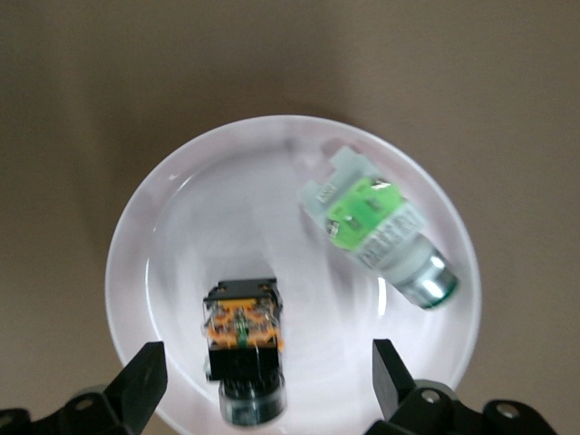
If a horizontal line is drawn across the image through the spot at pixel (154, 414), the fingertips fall above it.
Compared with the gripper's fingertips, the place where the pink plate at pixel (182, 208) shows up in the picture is higher.
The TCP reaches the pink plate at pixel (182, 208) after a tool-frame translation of 4.5 cm left, 6.3 cm up and 2.4 cm forward.
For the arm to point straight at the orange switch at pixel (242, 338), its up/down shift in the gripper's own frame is 0.4 cm up.
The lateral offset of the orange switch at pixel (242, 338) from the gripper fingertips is 1.2 cm left.
